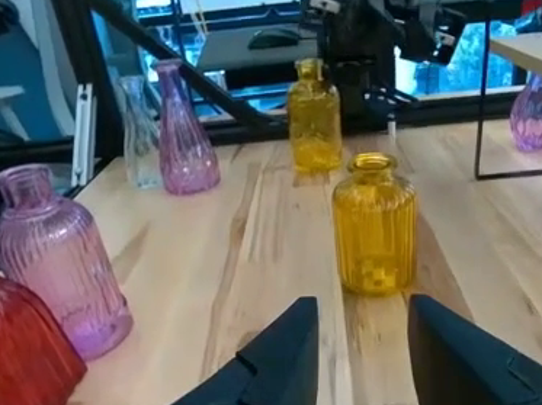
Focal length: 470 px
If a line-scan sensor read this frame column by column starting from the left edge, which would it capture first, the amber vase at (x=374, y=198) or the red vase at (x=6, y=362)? the red vase
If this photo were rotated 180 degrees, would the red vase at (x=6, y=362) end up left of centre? no
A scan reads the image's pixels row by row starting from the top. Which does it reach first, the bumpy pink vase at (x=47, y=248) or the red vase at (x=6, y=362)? the bumpy pink vase
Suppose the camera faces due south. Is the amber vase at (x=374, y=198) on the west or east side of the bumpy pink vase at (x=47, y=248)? west
